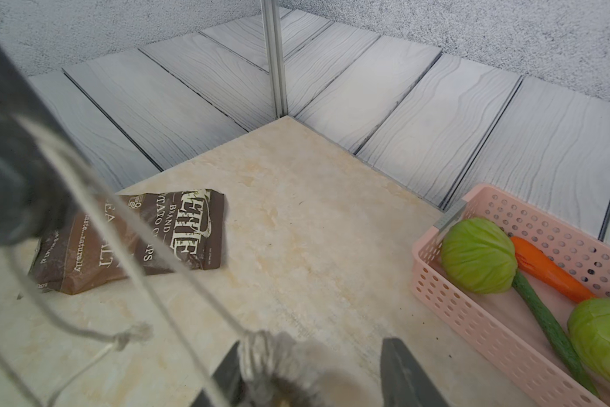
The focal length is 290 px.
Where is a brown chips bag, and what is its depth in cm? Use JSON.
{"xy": [75, 264], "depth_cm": 43.2}
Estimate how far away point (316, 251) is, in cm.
47.5
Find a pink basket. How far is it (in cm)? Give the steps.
Location: (493, 320)
Edges: (527, 393), (607, 245)
Size in pixels = √((607 − 527)² + (393 − 245)²) = 168 px
Physical size ≈ 20.2 cm
Distance = focal length × physical size ÷ size in pixels = 290 × 20.2 ÷ 168 = 34.9 cm
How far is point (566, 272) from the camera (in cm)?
40.3
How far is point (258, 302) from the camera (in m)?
0.416
